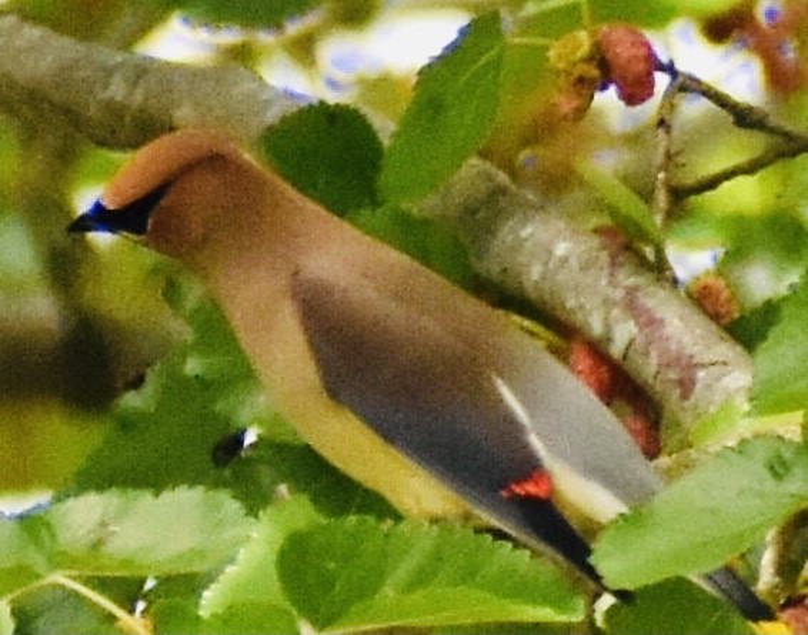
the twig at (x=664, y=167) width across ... 0.3 cm.
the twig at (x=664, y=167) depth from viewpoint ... 51.7 cm.
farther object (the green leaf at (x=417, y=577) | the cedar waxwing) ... The cedar waxwing.
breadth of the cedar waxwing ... 4.3 cm.
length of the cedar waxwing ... 16.0 cm.
